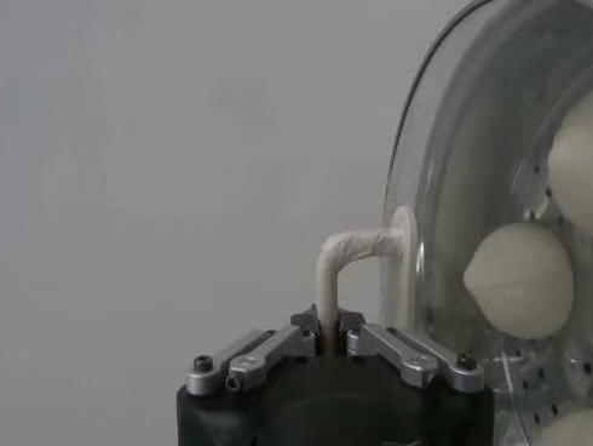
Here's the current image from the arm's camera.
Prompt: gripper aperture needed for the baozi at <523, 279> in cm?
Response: I'd put it at 6 centimetres.

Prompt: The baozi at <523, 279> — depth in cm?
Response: 25 centimetres, roughly.

